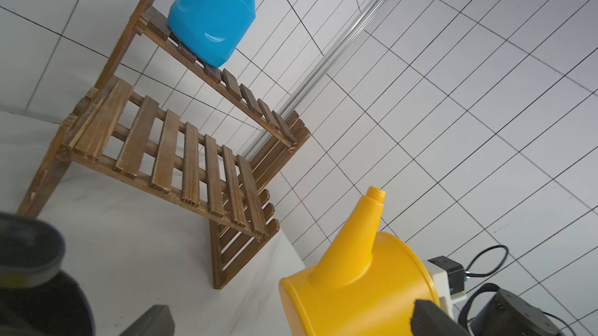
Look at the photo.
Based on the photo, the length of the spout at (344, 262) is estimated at 69 mm.
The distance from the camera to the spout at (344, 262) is 183 mm.
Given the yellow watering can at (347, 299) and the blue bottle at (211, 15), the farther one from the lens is the blue bottle.
